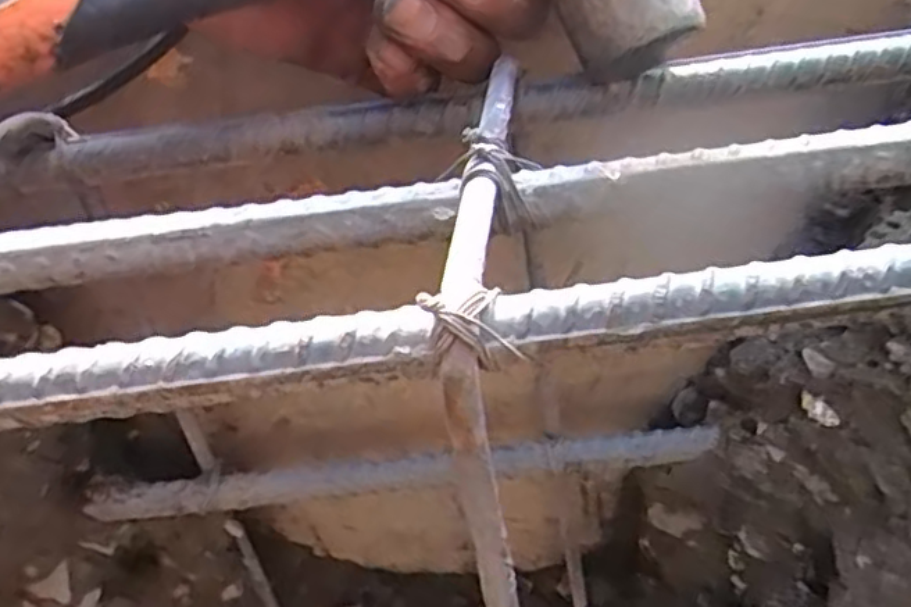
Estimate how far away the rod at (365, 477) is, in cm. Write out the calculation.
Edges: (89, 501), (713, 449)
Physical size ≈ 27.3 cm
Size in the image = sqrt((713 - 89)^2 + (501 - 449)^2) = 626 px
Focal length ≈ 800 px
Distance = focal length * physical size / size in the image = 800 * 27.3 / 626 = 34.9 cm
